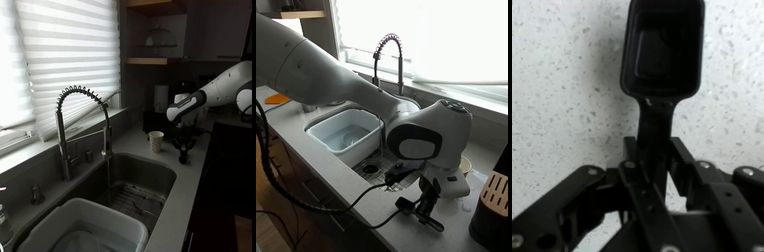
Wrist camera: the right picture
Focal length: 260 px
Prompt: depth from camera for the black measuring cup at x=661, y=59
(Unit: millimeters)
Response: about 147 mm

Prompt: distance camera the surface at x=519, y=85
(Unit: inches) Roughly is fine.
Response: about 7 in

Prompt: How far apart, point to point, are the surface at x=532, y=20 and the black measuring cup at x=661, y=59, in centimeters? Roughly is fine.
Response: about 9 cm

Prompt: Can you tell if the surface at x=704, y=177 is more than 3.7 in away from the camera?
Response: yes

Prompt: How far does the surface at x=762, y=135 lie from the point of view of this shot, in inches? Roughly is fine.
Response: about 7 in

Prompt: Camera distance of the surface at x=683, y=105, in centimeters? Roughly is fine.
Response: about 18 cm

